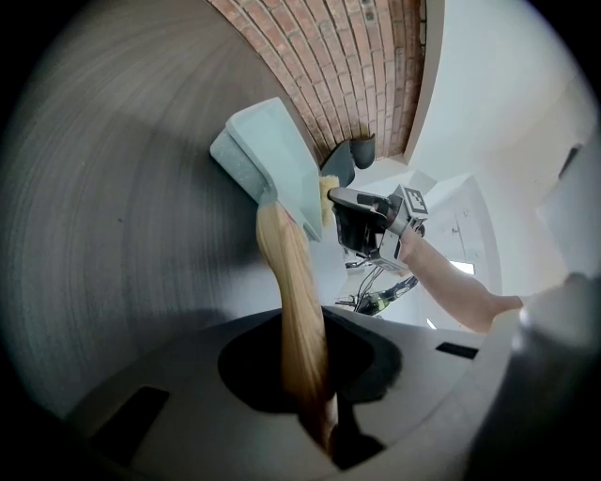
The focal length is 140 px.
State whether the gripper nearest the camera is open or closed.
Closed around a handle
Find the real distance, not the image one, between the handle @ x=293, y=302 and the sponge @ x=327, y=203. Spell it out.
one hundred ninety-seven millimetres
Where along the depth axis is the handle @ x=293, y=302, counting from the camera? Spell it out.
seventy-five millimetres
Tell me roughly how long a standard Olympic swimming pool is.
A standard Olympic swimming pool is 50 metres long.
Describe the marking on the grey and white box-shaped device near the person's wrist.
A black-and-white square marker pattern
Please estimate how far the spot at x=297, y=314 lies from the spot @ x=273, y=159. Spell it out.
one hundred eighty-five millimetres
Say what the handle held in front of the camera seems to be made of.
The handle seems to be made of wood.
